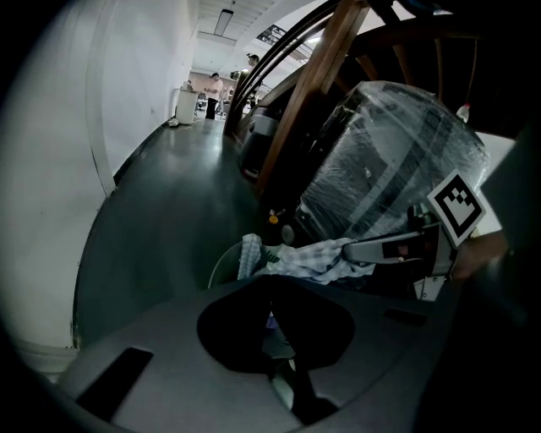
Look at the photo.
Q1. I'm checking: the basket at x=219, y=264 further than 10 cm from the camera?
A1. yes

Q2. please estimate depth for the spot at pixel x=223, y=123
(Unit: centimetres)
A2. 322.6 cm

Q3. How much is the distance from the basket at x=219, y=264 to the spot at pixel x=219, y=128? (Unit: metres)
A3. 3.304 m

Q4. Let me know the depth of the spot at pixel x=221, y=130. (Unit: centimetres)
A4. 242.1 cm

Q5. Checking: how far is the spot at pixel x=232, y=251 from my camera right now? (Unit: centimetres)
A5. 37.5 cm

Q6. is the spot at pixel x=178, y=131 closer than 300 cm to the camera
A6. yes

